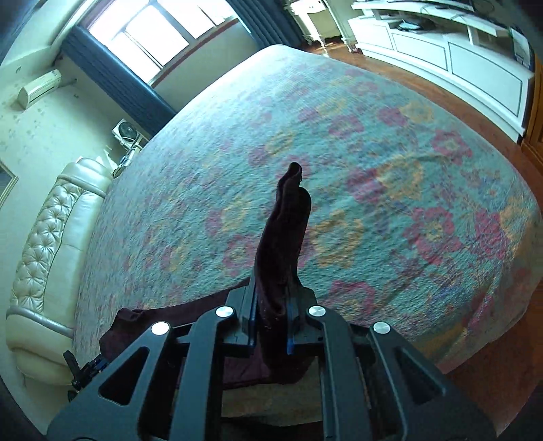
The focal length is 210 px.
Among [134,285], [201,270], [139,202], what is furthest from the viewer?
[139,202]

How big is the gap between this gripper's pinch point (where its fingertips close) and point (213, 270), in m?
0.217

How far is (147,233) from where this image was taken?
1.811 ft

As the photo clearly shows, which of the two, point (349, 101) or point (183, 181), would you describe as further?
point (183, 181)

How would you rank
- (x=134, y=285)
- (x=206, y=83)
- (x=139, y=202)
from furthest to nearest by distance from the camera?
(x=206, y=83)
(x=139, y=202)
(x=134, y=285)

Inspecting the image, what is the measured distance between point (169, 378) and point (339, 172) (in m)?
0.312

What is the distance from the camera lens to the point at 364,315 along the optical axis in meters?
0.201

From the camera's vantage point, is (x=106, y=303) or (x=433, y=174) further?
(x=106, y=303)

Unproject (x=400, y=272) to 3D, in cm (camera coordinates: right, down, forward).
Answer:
(15.0, 5.9, 20.1)

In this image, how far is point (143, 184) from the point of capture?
2.783ft

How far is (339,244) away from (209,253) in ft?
0.701

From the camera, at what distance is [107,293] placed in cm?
58.1

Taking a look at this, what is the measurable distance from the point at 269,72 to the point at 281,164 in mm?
589

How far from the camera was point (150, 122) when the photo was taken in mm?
2417

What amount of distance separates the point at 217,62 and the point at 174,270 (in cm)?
291.4

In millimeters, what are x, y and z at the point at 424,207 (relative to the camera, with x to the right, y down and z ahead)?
(199, -18, 216)

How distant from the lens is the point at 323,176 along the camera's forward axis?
0.310 m

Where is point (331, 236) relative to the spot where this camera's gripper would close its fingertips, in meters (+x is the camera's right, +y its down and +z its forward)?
(0.080, -0.016, 0.139)

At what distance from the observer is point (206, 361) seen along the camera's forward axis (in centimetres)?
5.1

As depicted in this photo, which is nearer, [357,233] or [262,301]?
[262,301]

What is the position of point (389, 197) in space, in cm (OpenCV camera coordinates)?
(16.1, -3.3, 24.8)

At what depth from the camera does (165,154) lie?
0.856 meters

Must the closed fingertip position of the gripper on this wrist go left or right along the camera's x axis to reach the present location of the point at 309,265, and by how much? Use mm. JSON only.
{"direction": "right", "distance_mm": 50}

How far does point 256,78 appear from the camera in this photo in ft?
2.346

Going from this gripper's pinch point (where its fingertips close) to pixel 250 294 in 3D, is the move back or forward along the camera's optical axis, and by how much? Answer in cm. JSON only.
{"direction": "back", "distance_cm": 3.9}

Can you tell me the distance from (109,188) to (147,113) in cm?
147.4

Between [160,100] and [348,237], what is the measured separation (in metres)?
3.097
